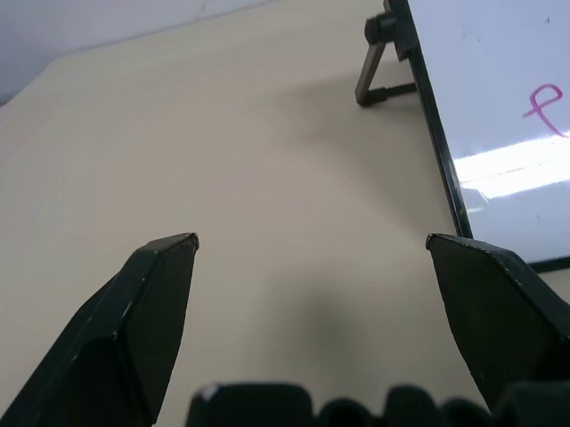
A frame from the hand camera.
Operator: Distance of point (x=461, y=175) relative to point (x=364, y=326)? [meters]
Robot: Around 0.075 meters.
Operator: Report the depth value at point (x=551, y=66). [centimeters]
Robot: Somewhere near 14.6 centimeters.
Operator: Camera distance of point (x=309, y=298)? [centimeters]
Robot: Its depth is about 14.9 centimeters.
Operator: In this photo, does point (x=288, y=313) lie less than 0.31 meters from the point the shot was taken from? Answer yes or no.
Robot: yes
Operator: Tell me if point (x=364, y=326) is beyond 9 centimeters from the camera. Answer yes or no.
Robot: yes
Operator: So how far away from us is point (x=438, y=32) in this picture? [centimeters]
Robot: I'd estimate 15.6 centimeters.
